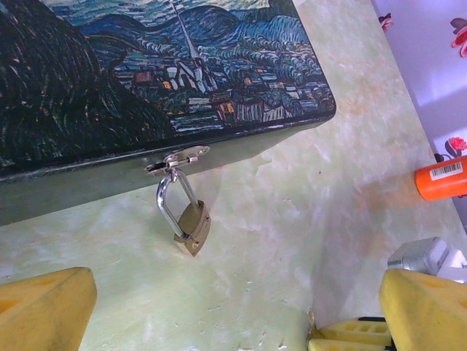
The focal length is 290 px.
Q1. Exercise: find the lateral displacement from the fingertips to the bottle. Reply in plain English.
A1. The lateral offset of the bottle from the gripper fingertips is 29.5 cm right.

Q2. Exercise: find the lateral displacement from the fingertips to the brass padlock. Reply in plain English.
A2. The lateral offset of the brass padlock from the gripper fingertips is 2.8 cm left.

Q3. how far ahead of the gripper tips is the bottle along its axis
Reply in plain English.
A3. To be level with the bottle, the gripper must still advance 29.1 cm.

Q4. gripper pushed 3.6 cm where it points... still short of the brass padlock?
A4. yes

